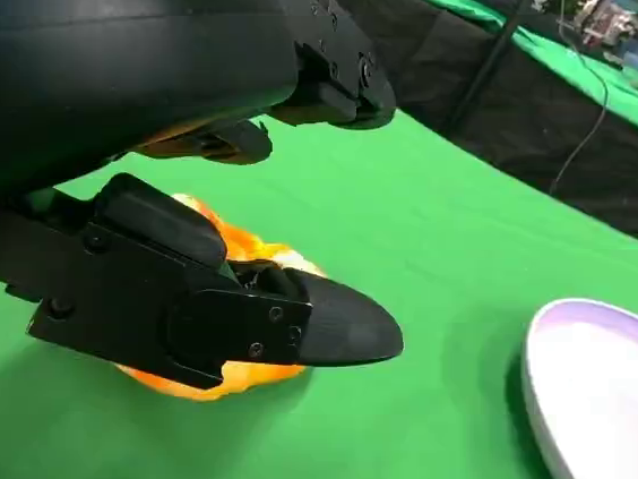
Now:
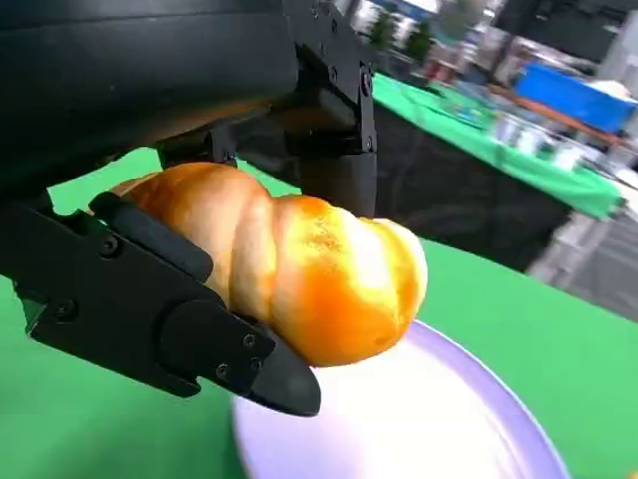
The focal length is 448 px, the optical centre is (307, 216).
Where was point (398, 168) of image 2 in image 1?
[568, 149]
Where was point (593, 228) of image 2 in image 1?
out of view
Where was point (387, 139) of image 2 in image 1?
[560, 117]
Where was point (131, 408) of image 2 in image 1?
[415, 383]
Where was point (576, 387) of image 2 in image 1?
out of view
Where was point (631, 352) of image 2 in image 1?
out of view
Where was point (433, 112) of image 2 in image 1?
[618, 89]
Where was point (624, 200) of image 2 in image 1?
out of view
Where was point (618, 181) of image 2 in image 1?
out of view
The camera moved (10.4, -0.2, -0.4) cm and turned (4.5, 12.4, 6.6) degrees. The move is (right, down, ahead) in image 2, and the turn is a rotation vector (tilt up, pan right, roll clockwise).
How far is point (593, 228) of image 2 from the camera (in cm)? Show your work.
Same point in image 1: out of view, so can't triangulate
Estimated depth ≈ 97.3 cm
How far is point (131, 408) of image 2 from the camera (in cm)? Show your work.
Same point in image 1: (415, 383)
Lens distortion: small
With the camera's turn undone = (415, 383) rotated by (-4.5, -12.4, -6.6) degrees = (338, 410)
Shift in x = 338 - 131 = 207 px
Pixels from centre = 338 - 307 = 31 px
Depth = (focal length × move right - pixels from centre × move ahead) / shift = (448 × 10.4 - 31 × (-0.4)) / 207 = (4659.2 - (-12.4)) / 207 = 4671.6 / 207 = 22.6 cm
